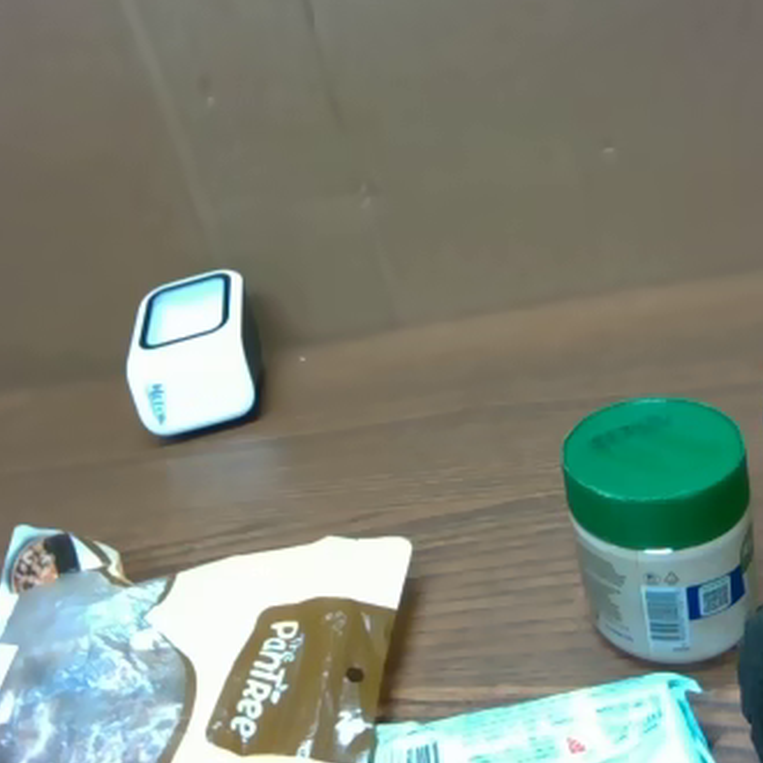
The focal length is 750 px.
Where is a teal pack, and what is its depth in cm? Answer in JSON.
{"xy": [616, 731], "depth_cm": 24.9}
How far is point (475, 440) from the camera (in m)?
0.46
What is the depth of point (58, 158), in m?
0.64
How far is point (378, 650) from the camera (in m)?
0.31
